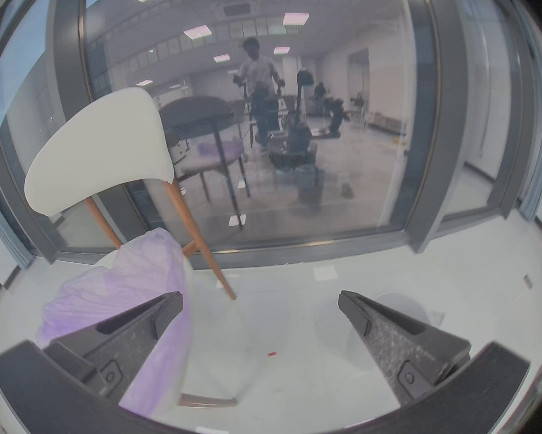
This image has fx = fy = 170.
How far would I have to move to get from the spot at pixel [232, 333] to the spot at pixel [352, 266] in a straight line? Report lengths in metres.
~0.643 m
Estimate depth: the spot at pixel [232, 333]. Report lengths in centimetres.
~59.1 cm
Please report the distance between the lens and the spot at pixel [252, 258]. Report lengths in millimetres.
~854 mm
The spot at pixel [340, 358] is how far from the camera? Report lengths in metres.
~0.485 m
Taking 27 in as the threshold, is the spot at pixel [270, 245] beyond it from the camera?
Yes
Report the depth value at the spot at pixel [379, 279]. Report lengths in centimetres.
~72.8 cm
